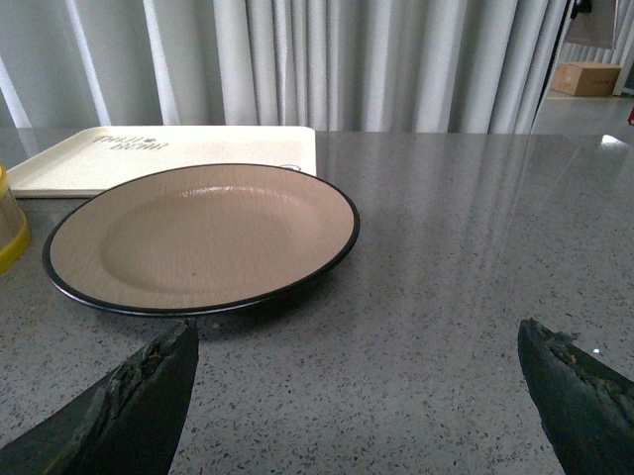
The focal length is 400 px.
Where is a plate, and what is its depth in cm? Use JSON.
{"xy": [190, 241], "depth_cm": 32.2}
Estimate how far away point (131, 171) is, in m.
0.521
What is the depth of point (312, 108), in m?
0.694
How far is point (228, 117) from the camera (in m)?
0.712
